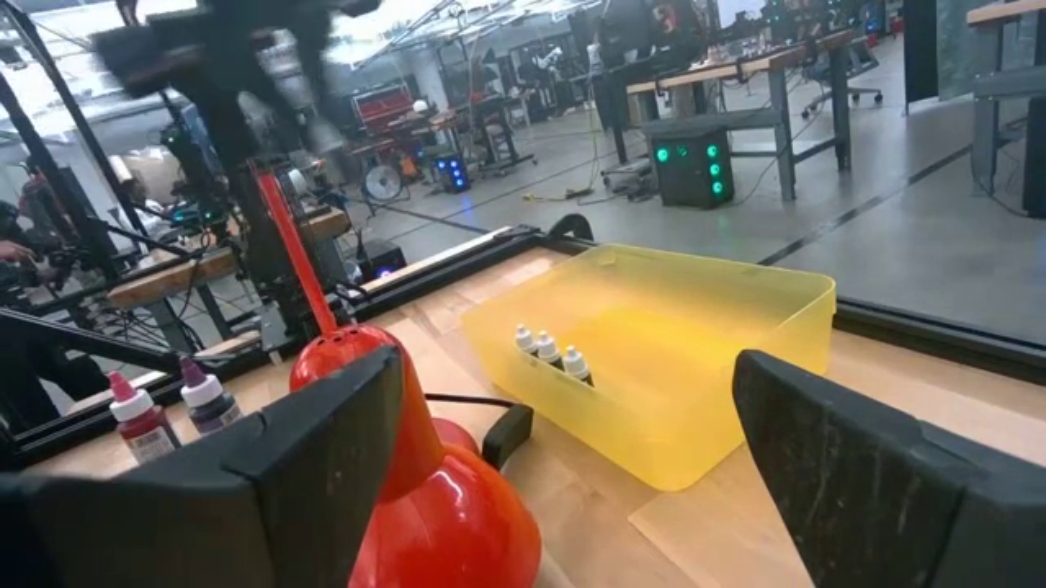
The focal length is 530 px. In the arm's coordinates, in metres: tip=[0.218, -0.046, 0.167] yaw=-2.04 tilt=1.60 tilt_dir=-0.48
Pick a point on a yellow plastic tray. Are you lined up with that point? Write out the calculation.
Yellow plastic tray: pixel (659, 311)
Going straight down, the gripper lands: below the picture
Error right in the picture ≈ 0.080 m
Error up in the picture ≈ 0.384 m
Picture right, in the arm's axes = (cos(yaw), sin(yaw)) = (cos(-2.04), sin(-2.04)) = (-0.452, -0.892)
Picture up, in the arm's axes = (-sin(yaw), cos(yaw)) = (0.892, -0.452)
Move = error right · picture right + error up · picture up = 0.080 · (-0.452, -0.892) + 0.384 · (0.892, -0.452) = (0.306, -0.245) m
Goal = tip + move = (0.218, -0.046) + (0.306, -0.245) = (0.524, -0.291) m
Length of the move = √(0.306² + (-0.245)²) = 0.392 m
Lined up (within 0.02 m)? 0.392 ≥ 0.02, so no
